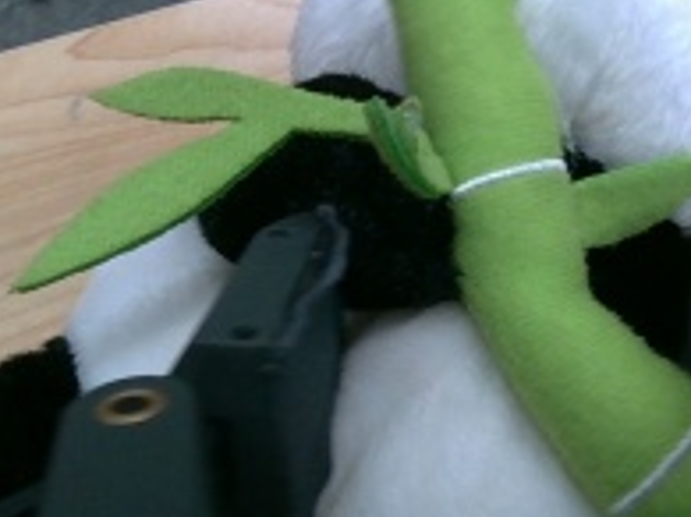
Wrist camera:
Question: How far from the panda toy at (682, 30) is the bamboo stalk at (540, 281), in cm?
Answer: Roughly 4.6 centimeters

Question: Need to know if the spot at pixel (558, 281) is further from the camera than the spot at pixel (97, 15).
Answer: No

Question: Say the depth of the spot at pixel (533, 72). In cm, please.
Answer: Roughly 11.4 centimeters

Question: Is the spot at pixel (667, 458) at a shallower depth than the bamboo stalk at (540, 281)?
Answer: Yes

